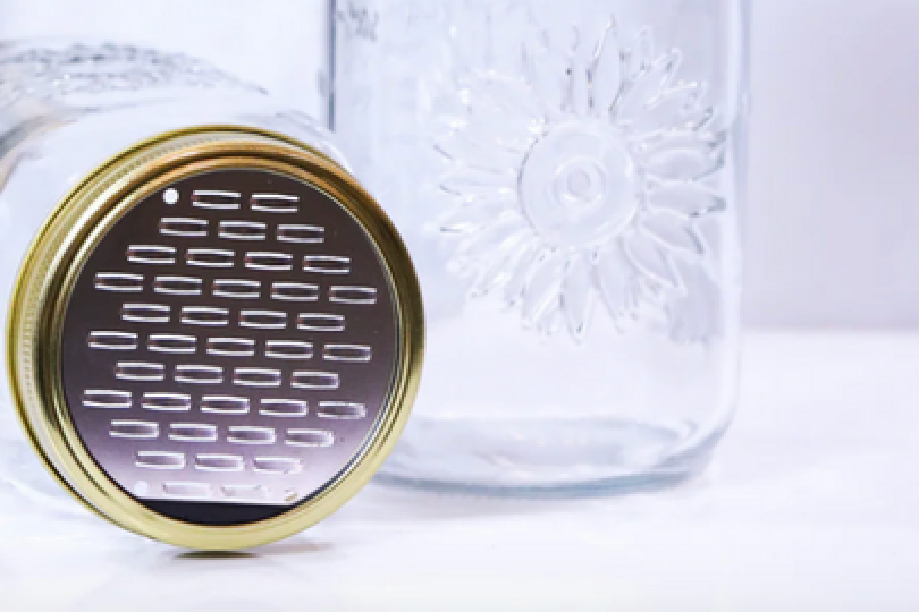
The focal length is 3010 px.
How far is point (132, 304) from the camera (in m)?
0.637
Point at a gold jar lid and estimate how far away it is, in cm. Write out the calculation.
Location: (216, 336)
Edges: (103, 513), (330, 159)
Size in pixels = √((330 − 103)² + (513 − 159)²) = 421 px
True size ≈ 9.0 cm
Depth = focal length × true size ÷ size in pixels = 3010 × 9.0 ÷ 421 = 64.3 cm
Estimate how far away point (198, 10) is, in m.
0.863
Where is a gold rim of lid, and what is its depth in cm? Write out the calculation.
Location: (80, 245)
Edges: (26, 431), (371, 200)
Size in pixels = √((371 − 26)² + (431 − 200)²) = 415 px
True size ≈ 8.7 cm
Depth = focal length × true size ÷ size in pixels = 3010 × 8.7 ÷ 415 = 63.1 cm
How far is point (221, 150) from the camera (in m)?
0.640
